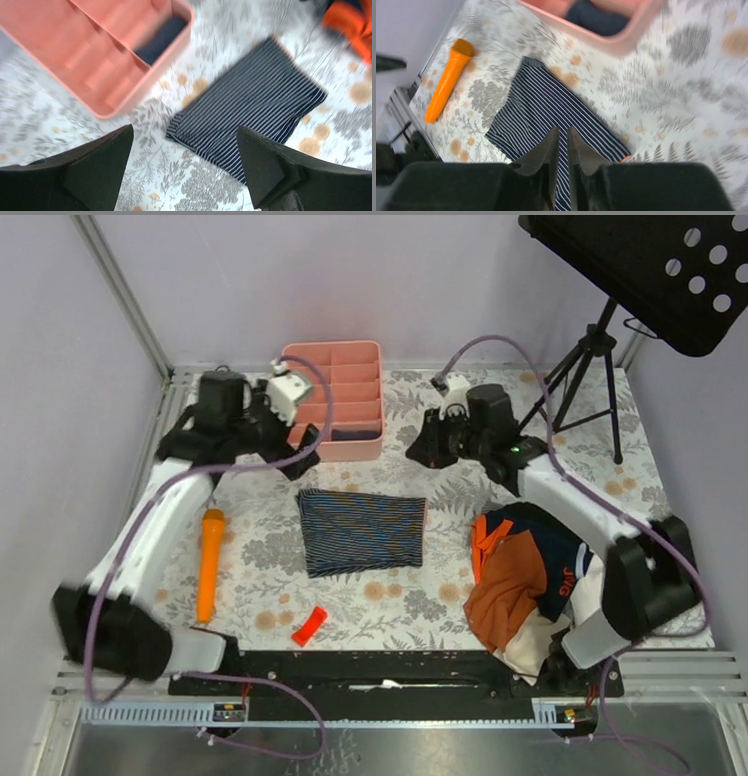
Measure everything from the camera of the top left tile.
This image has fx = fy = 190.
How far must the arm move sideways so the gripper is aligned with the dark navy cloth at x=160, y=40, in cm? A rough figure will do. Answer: 5 centimeters left
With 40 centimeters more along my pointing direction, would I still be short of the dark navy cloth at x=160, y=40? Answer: Nope
